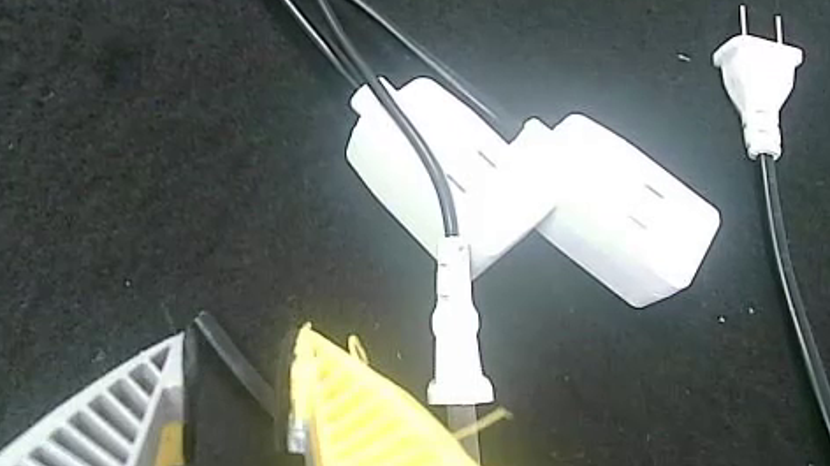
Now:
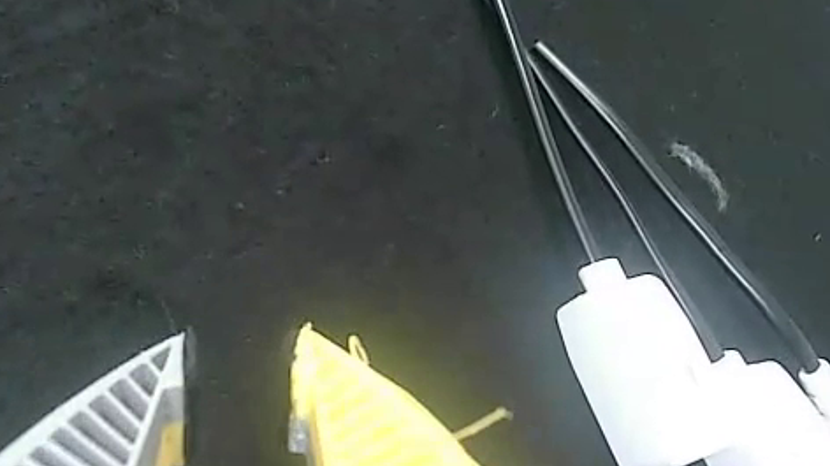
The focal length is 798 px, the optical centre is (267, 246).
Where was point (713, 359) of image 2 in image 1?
[509, 139]
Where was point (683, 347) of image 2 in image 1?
[474, 138]
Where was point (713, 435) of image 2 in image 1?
[524, 210]
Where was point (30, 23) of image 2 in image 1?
out of view
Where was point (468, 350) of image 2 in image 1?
[265, 225]
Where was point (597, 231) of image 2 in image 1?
[366, 57]
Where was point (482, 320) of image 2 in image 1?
[272, 191]
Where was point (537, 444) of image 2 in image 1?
[365, 287]
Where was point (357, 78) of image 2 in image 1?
[60, 0]
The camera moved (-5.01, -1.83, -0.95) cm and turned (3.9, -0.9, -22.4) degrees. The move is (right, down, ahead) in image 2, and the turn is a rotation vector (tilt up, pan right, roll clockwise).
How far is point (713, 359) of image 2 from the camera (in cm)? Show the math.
Same point in image 1: (509, 139)
Lens distortion: small
Without the rotation = (509, 139) rotated by (-3.9, 0.9, 22.4) degrees = (534, 295)
Parallax in x = 534 − 713 = -179 px
Pixels from centre = 534 − 267 = 267 px
Depth = (focal length × move right − pixels from centre × move ahead) / parallax = (798 × (-5.01) − 267 × (-0.95)) / (-179) = (-3997.98 − (-253.65)) / (-179) = -3744.33 / (-179) = 20.9 cm
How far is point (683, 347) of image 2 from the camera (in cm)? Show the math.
Same point in image 1: (474, 138)
Lens distortion: small
Without the rotation = (474, 138) rotated by (-3.9, 0.9, 22.4) degrees = (502, 280)
Parallax in x = 502 − 683 = -181 px
Pixels from centre = 502 − 267 = 235 px
Depth = (focal length × move right − pixels from centre × move ahead) / parallax = (798 × (-5.01) − 235 × (-0.95)) / (-181) = (-3997.98 − (-223.25)) / (-181) = -3774.73 / (-181) = 20.9 cm
